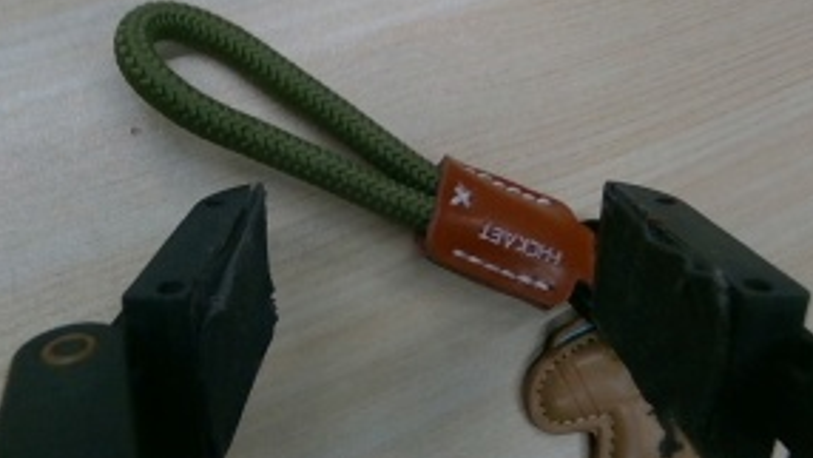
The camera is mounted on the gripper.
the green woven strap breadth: 2 cm
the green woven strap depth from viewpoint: 12 cm
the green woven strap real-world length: 7 cm
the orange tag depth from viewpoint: 12 cm
